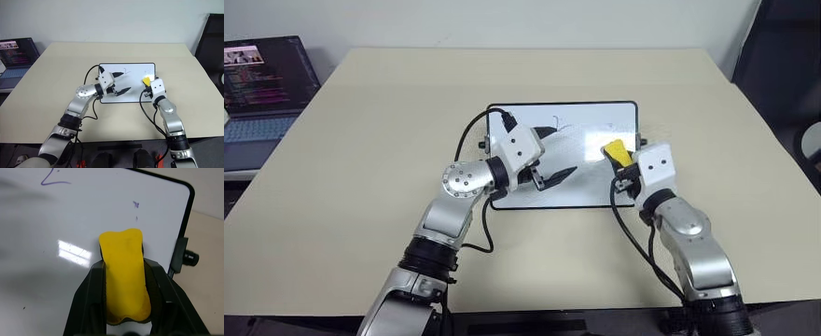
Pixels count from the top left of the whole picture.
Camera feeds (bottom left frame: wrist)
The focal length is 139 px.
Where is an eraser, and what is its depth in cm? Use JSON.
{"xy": [124, 273], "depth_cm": 9.2}
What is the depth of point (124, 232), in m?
0.111
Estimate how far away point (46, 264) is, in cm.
12.6
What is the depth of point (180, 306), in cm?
6.1
